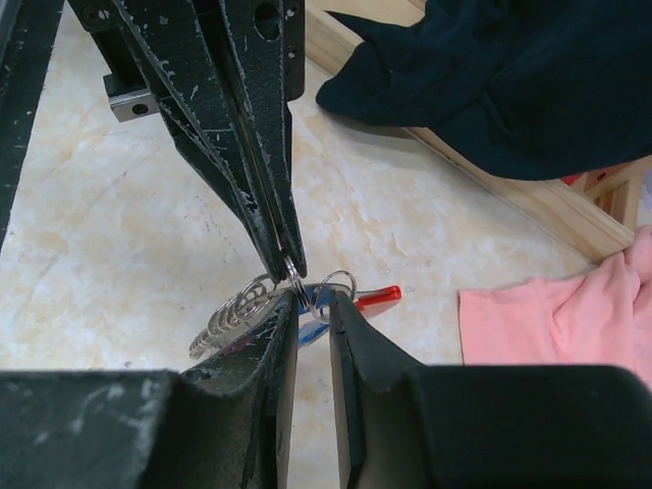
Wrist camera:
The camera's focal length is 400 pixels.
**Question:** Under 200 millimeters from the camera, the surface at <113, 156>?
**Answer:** no

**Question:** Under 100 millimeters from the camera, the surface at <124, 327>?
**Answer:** no

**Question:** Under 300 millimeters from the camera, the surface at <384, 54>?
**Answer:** no

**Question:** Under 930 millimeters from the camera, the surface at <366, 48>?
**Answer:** yes

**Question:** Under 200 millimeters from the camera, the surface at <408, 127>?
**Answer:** no

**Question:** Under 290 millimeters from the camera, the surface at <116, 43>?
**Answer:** yes

